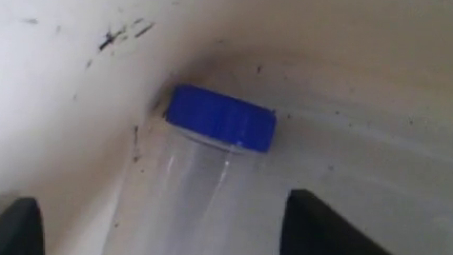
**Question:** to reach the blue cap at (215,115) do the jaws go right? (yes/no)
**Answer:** yes

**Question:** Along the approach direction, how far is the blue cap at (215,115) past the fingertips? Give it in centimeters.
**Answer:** 3.8 centimeters

